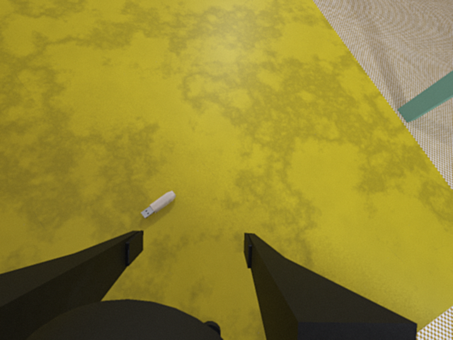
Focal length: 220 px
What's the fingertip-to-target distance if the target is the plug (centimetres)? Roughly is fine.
It measures 11cm.
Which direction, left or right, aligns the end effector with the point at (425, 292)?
From what I can see, right.
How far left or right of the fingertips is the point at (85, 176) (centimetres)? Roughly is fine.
From here, 14cm left.
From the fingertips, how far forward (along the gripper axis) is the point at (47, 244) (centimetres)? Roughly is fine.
The point at (47, 244) is 7cm ahead.
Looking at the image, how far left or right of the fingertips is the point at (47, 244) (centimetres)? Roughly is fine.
Roughly 16cm left.
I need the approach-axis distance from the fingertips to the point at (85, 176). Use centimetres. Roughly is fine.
Something like 11cm.
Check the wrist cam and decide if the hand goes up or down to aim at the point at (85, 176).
Up, in the image.
